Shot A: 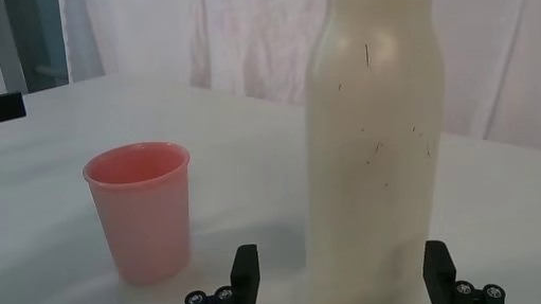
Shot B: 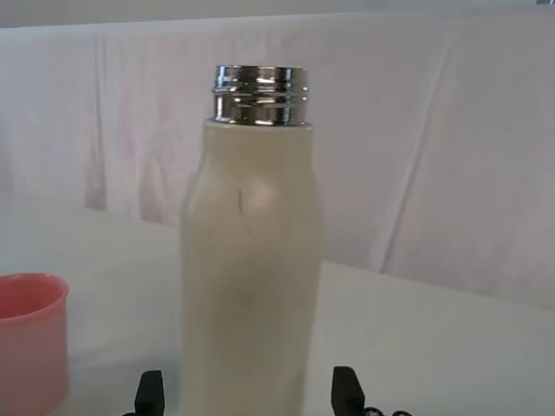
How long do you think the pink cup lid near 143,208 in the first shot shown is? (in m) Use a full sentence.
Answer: The true length of the pink cup lid near 143,208 in the first shot shown, not its pixel size, is 0.100 m.
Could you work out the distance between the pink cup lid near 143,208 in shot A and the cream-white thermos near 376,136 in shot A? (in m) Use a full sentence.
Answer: A straight line from the pink cup lid near 143,208 in shot A to the cream-white thermos near 376,136 in shot A would be 0.170 m long.
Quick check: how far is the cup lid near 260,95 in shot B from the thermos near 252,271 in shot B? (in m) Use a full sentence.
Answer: A straight line from the cup lid near 260,95 in shot B to the thermos near 252,271 in shot B would be 0.069 m long.
